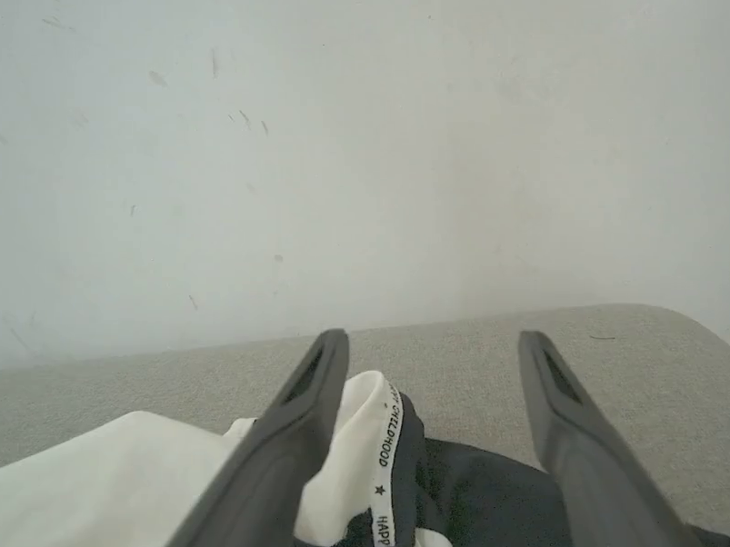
(1) Measure how much further back the surface at (47, 400) is relative to the surface at (509, 363).
1) 6.7 cm
2) 11.5 cm
3) 34.2 cm
4) 19.8 cm
Solution: 1) 6.7 cm
(2) What's the straight distance from the surface at (355, 430) over to the surface at (5, 363)?
1) 69.3 cm
2) 45.3 cm
Solution: 1) 69.3 cm
(3) Could you tell me how far apart the surface at (680, 422) and the surface at (617, 233) really are?
1) 107.5 cm
2) 57.1 cm
3) 30.3 cm
Solution: 3) 30.3 cm
